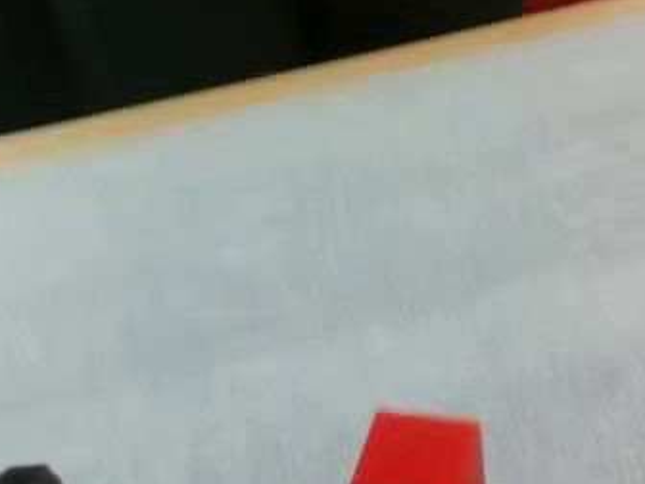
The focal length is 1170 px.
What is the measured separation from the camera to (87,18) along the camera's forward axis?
832 mm

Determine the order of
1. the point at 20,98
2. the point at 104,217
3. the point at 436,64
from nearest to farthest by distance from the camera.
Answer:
the point at 104,217, the point at 436,64, the point at 20,98

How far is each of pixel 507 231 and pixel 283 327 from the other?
10.8cm

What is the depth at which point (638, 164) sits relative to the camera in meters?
0.534

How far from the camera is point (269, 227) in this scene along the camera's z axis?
1.731 ft

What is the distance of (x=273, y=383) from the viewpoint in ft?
1.454

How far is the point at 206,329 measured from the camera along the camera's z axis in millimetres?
475

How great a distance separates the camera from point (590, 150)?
0.548 meters

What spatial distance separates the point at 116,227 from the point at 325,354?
0.142 m

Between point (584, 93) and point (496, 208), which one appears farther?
point (584, 93)

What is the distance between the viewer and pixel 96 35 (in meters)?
0.835

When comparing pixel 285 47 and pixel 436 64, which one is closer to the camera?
pixel 436 64

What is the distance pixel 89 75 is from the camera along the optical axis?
2.887 feet

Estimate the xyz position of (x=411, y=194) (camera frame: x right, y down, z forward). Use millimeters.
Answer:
(41, -22, 536)

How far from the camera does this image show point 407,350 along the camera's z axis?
44.9cm

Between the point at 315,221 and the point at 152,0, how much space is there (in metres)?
0.344

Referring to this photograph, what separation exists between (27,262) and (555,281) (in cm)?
23.5

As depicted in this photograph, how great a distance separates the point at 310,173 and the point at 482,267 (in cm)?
11.4

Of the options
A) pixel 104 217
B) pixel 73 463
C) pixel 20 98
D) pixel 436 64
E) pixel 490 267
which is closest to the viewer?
pixel 73 463

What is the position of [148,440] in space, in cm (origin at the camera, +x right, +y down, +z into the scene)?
(-6.3, 7.3, 42.8)

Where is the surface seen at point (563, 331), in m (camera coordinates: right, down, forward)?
(0.092, 0.034, 0.446)

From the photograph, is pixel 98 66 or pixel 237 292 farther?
pixel 98 66

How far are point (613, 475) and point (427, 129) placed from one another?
0.786ft
